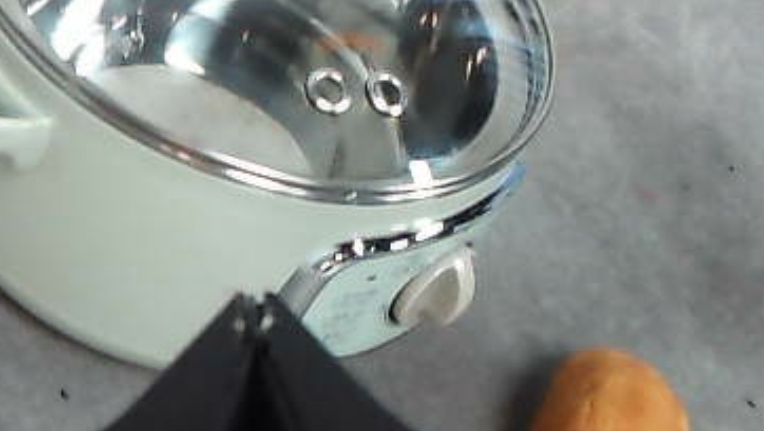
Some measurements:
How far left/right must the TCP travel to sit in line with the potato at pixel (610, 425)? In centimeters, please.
Probably 14.3 centimeters right.
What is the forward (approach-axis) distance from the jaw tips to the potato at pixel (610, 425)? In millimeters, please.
About 207 millimeters along the axis.
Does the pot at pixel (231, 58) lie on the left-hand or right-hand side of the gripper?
That's left.
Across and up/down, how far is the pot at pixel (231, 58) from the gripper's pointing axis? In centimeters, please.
Move 1.2 centimeters left and 6.2 centimeters down.
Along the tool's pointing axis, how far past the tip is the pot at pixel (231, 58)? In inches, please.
I'd say 13.8 inches.
